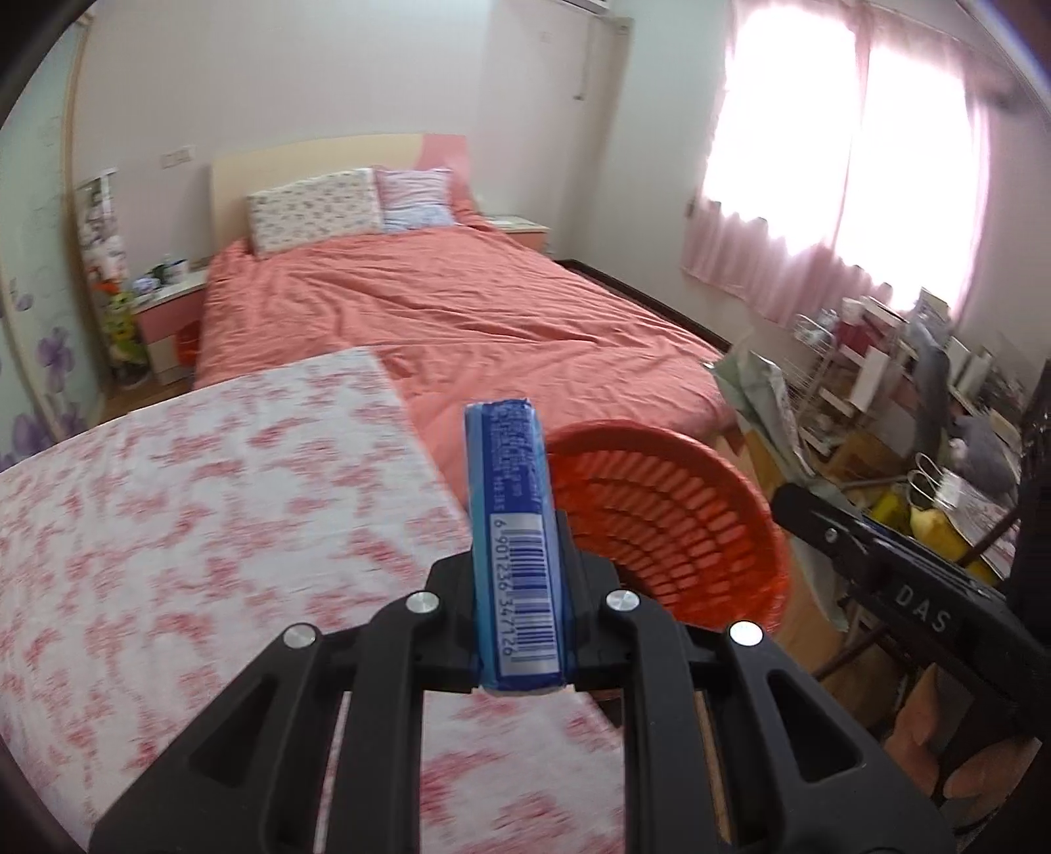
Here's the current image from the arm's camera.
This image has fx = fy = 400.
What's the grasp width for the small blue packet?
1.8 cm
